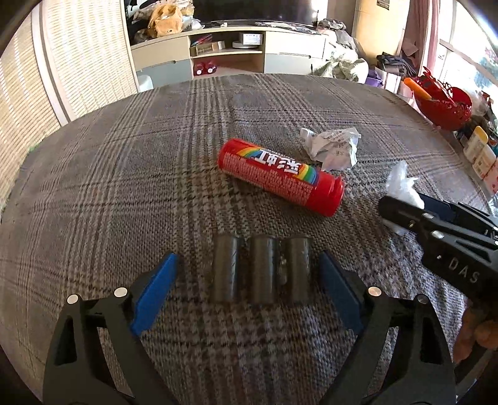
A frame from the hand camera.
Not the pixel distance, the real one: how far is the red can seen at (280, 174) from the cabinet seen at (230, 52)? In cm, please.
135.9 cm
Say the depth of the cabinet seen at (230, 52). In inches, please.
40.5 in
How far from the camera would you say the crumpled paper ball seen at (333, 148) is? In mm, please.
140 mm
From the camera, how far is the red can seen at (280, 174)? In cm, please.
12.3 cm
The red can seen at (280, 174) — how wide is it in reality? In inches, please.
1.1 in
